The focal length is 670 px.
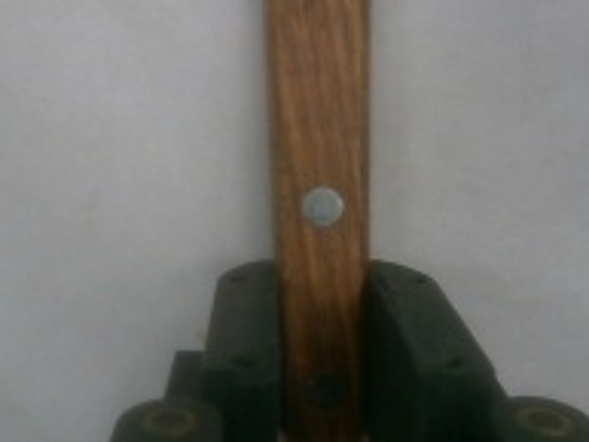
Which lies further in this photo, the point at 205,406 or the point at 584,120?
the point at 584,120

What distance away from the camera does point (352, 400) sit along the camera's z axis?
0.085 m

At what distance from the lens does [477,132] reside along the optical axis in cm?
11.1

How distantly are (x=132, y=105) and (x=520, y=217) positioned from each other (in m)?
0.066

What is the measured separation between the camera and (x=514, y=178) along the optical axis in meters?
0.111

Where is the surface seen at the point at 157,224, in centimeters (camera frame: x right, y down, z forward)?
(-2.3, 0.1, 11.0)

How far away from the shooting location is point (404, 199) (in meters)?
0.111

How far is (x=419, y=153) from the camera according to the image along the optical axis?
111 millimetres

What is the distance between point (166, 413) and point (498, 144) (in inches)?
2.82

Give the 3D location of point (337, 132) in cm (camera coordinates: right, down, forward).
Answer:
(0.5, -1.1, 8.2)

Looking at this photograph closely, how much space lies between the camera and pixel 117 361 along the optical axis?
0.110m

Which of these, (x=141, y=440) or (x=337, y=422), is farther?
(x=337, y=422)

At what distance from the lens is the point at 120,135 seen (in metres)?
0.109

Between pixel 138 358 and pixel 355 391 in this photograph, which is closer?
pixel 355 391

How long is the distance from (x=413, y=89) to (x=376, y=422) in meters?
0.055

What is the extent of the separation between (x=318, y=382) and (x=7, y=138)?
0.066 metres

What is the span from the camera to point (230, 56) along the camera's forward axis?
109 mm
